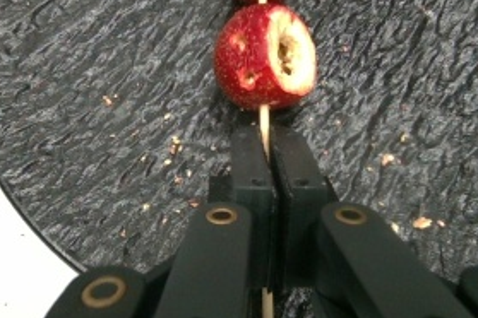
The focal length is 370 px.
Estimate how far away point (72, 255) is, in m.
0.096
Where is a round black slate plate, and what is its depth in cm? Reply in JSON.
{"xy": [444, 12], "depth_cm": 13.2}
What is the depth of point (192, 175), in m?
0.113
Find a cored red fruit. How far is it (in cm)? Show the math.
Pixel: (264, 57)
Edges: (215, 56), (316, 56)
Span in pixels = 316 - 215 = 101 px
Physical span ≈ 2.5 cm
Depth = focal length × physical span / span in pixels = 370 × 2.5 / 101 = 9.2 cm
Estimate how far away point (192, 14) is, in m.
0.130
